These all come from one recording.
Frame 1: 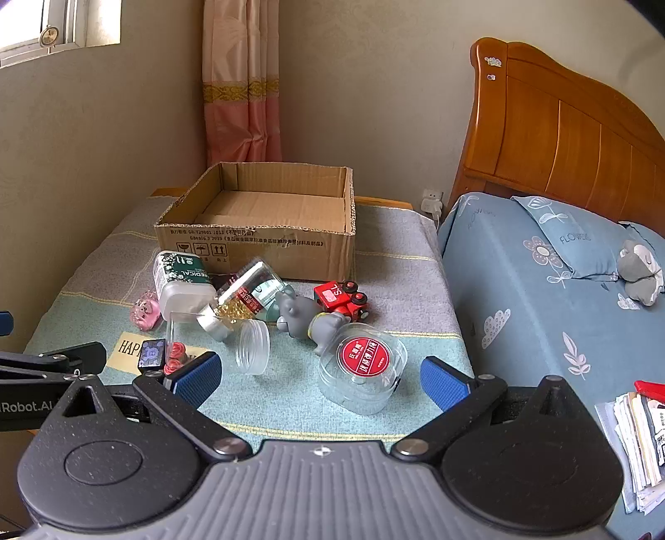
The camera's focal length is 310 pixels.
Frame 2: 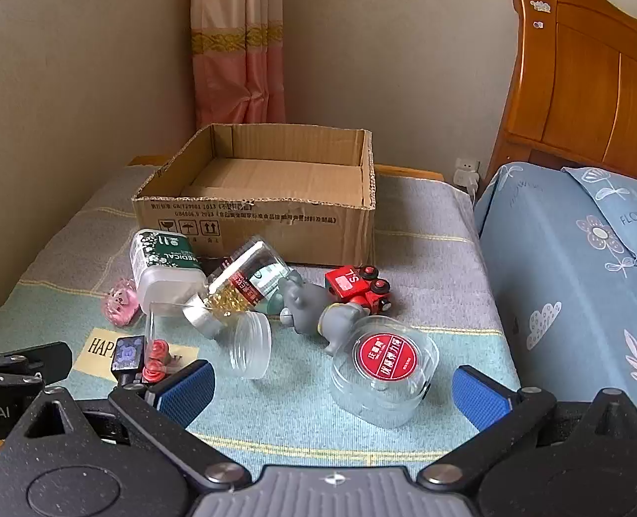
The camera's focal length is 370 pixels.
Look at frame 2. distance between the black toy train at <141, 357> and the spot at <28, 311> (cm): 19.9
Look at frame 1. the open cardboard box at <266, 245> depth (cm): 36.5
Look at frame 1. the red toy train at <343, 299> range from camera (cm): 34.6
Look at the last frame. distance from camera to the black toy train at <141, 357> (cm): 26.6
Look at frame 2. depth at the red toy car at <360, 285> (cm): 34.1
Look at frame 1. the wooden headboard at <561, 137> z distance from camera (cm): 81.5
